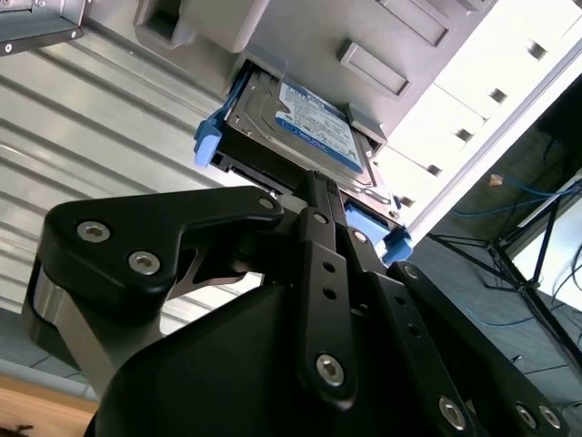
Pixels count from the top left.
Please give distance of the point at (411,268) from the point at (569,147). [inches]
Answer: 54.1 in
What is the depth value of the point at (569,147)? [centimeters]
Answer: 115.4 cm
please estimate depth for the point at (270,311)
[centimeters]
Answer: 7.9 cm
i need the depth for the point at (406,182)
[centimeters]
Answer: 34.4 cm
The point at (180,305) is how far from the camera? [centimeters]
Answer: 43.8 cm
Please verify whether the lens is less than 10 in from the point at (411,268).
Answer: yes
